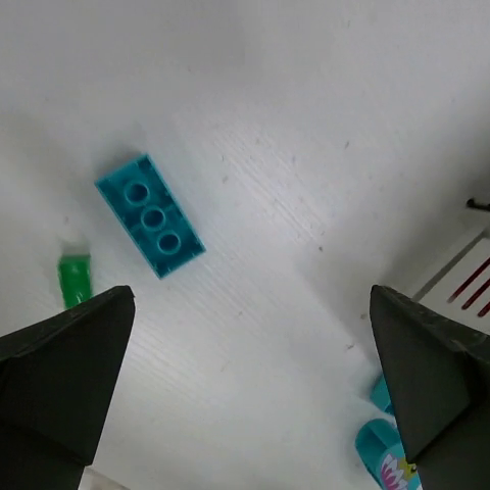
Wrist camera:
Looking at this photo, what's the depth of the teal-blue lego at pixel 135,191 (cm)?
around 21.2 cm
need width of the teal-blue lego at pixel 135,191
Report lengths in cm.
around 3.1 cm
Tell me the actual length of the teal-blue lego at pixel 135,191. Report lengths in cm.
around 6.2 cm
